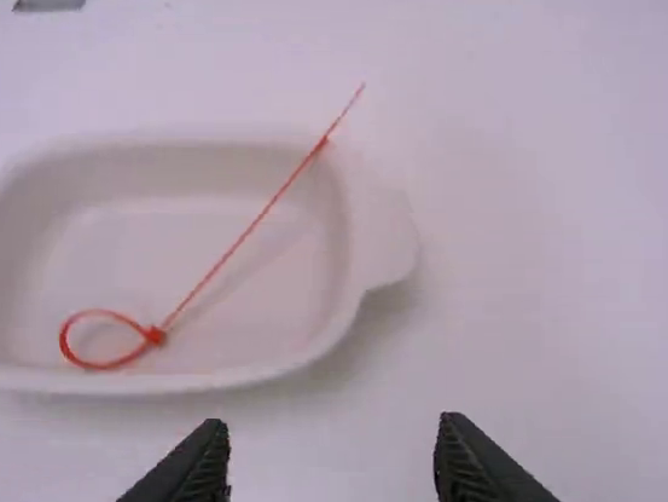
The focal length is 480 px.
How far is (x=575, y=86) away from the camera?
13.22 inches

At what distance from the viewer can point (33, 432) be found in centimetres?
20.3

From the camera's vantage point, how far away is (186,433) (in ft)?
0.657

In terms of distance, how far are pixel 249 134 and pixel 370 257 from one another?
0.107 m

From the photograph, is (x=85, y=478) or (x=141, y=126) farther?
(x=141, y=126)

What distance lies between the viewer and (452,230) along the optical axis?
26.1cm

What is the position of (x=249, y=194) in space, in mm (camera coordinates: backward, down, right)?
(-273, -32, -48)

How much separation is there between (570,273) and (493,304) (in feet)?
0.151

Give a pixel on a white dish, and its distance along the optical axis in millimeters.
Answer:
(367, 234), 213 millimeters

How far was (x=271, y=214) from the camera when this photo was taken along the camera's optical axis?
0.268m

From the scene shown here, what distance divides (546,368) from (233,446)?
0.142 metres

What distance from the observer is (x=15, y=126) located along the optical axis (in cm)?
33.2

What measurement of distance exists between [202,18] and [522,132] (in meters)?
0.284

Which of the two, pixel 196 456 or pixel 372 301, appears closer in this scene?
pixel 196 456

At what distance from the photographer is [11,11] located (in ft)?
1.417

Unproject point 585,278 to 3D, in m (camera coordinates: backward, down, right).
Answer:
(-0.240, 0.014, 0.128)

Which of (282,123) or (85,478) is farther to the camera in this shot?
(282,123)

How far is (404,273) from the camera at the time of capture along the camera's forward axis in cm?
20.3
